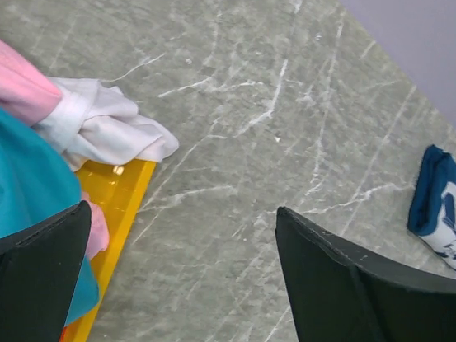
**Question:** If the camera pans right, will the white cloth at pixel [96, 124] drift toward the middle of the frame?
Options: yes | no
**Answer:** no

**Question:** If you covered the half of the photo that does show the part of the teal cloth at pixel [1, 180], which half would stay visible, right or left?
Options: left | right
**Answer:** right

